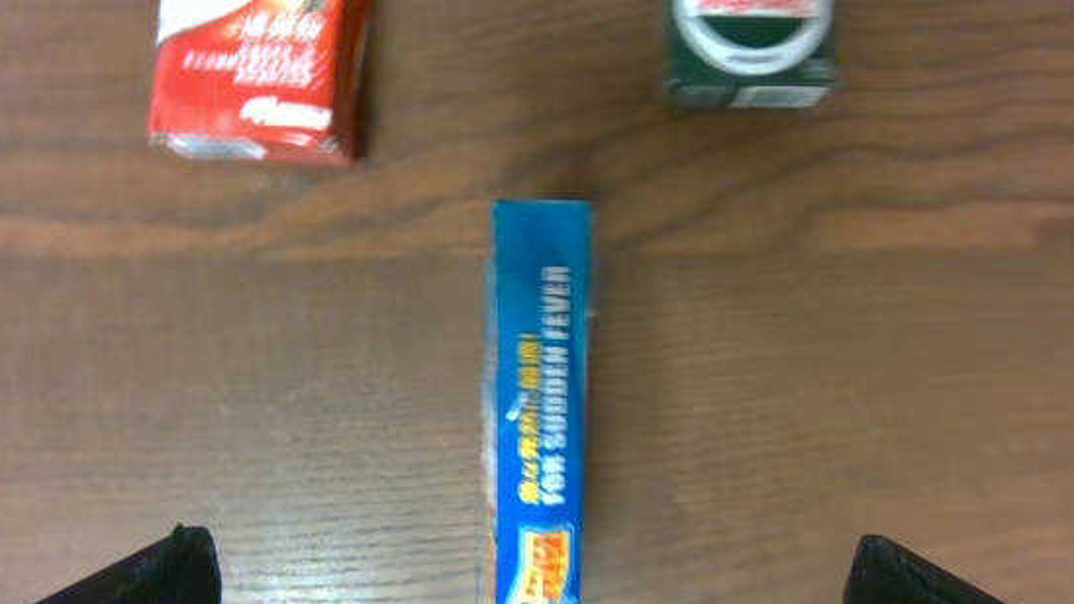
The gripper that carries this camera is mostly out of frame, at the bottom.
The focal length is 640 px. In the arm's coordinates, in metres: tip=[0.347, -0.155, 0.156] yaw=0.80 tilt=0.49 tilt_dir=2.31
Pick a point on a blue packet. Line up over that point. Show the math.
Blue packet: at (539, 291)
Spot straight below the gripper: (523, 507)
Gap right in the picture ≈ 0.004 m
Gap up in the picture ≈ 0.052 m
Picture right, in the arm's axes = (cos(yaw), sin(yaw)) = (cos(0.80), sin(0.80)) = (0.697, 0.717)
Picture up, in the arm's axes = (-sin(yaw), cos(yaw)) = (-0.717, 0.697)
Move = gap right × picture right + gap up × picture up = 0.004 × (0.697, 0.717) + 0.052 × (-0.717, 0.697) = (-0.034, 0.039) m
Target = tip + move = (0.347, -0.155) + (-0.034, 0.039) = (0.313, -0.116) m
Distance to move = √((-0.034)² + 0.039²) = 0.052 m
Already lined up (within 0.02 m)? 0.052 ≥ 0.02, so no
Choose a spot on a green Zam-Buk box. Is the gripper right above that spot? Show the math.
Green Zam-Buk box: at (747, 46)
Spot straight below the gripper: (523, 507)
Gap right in the picture ≈ 0.084 m
Gap up in the picture ≈ 0.157 m
Picture right, in the arm's axes = (cos(yaw), sin(yaw)) = (cos(0.80), sin(0.80)) = (0.697, 0.717)
Picture up, in the arm's axes = (-sin(yaw), cos(yaw)) = (-0.717, 0.697)
Move = gap right × picture right + gap up × picture up = 0.084 × (0.697, 0.717) + 0.157 × (-0.717, 0.697) = (-0.054, 0.170) m
Target = tip + move = (0.347, -0.155) + (-0.054, 0.170) = (0.293, 0.015) m
Distance to move = √((-0.054)² + 0.170²) = 0.178 m
Lined up (within 0.02 m)? 0.178 ≥ 0.02, so no
